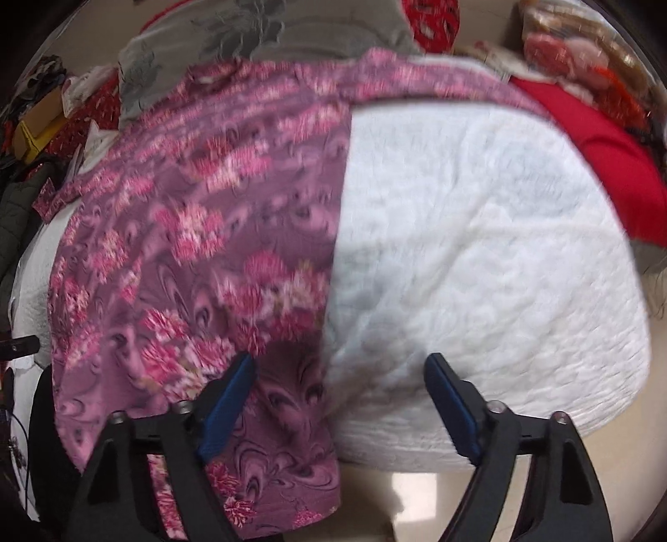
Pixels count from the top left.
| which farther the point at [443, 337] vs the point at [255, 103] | point at [255, 103] |
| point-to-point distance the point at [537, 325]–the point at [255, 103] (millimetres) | 343 |
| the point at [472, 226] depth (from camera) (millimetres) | 149 |
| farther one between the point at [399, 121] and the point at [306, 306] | point at [399, 121] |
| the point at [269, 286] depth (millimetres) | 138 |
